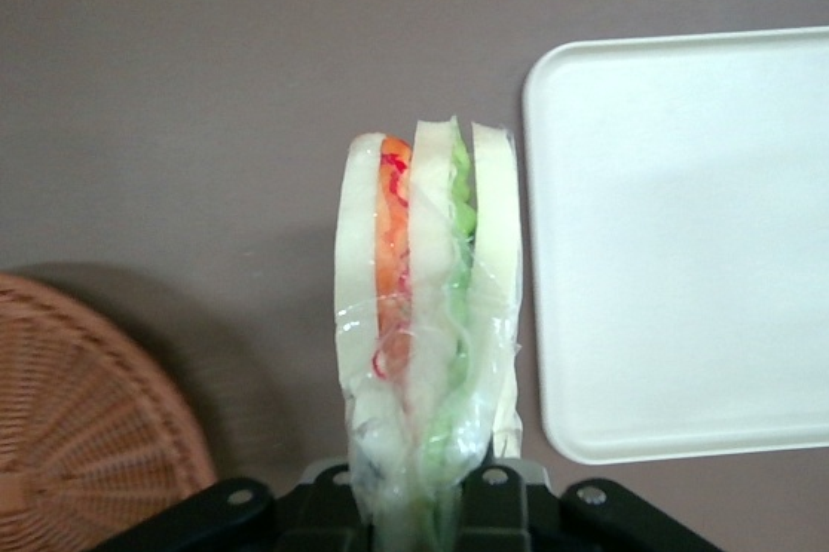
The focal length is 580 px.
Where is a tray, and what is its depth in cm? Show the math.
Pixel: (740, 192)
Opposite edges: (734, 34), (761, 450)
Span in the image = √((761 - 734)² + (450 - 34)²) = 417 px
True span ≈ 26.9 cm
Depth = focal length · true span / span in the image = 580 · 26.9 / 417 = 37.4 cm
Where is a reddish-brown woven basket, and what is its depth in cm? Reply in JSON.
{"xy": [104, 448], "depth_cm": 35.8}
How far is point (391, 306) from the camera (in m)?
0.14
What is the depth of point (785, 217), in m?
0.37
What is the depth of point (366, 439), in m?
0.12
